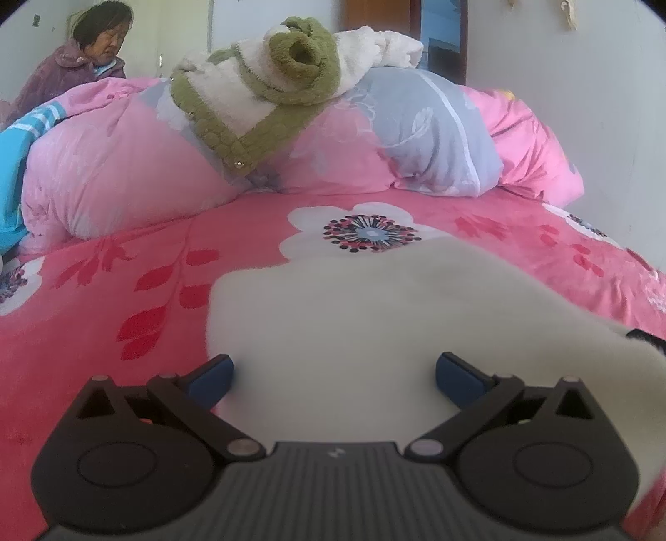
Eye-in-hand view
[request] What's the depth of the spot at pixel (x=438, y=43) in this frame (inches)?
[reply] 73.7in.
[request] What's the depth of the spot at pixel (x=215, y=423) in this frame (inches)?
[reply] 2.7in.
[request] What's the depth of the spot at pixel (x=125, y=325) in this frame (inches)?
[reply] 10.0in.
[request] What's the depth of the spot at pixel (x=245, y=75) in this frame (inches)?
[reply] 16.0in.
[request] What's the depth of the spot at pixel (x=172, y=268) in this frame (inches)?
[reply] 13.7in.
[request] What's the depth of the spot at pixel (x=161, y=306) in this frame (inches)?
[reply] 11.2in.
